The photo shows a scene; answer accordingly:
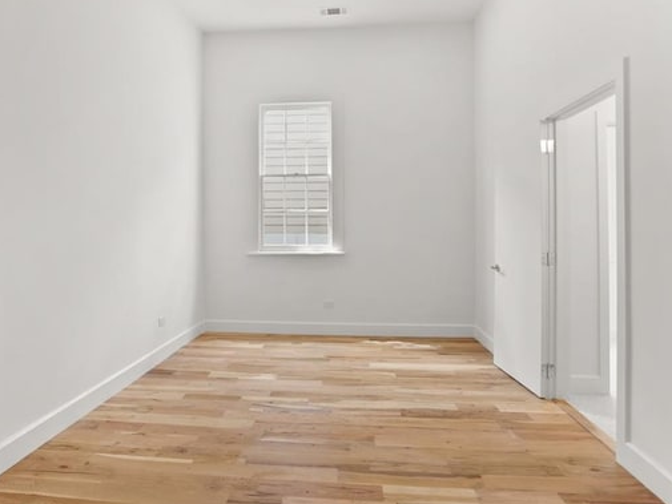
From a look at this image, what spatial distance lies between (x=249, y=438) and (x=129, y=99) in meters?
2.72

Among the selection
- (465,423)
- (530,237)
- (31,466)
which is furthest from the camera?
(530,237)

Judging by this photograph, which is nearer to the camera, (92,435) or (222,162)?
(92,435)

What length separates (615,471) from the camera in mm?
2338

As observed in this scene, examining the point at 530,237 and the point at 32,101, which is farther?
the point at 530,237

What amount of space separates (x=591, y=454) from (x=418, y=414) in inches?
38.1

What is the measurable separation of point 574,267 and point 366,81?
307 cm

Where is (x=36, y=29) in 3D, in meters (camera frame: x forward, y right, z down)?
(2.44, -1.65, -1.22)

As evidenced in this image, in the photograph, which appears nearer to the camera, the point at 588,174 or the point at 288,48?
the point at 588,174

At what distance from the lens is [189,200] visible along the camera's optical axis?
16.1 ft

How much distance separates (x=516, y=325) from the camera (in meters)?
3.73

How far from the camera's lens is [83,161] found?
292 cm

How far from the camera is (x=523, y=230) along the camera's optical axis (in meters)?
3.59

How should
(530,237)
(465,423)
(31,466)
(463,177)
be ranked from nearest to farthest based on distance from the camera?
1. (31,466)
2. (465,423)
3. (530,237)
4. (463,177)

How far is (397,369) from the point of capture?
4064 millimetres

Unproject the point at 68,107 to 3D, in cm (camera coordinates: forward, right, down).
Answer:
(276, -166, -90)

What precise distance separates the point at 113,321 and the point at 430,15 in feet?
14.4

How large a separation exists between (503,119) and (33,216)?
146 inches

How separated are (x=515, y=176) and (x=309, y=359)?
2403 mm

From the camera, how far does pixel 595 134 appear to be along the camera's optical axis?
134 inches

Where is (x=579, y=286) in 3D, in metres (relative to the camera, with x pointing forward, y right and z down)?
(3.48, 1.78, 0.25)

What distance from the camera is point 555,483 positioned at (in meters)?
2.22

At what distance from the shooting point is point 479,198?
5.08 m
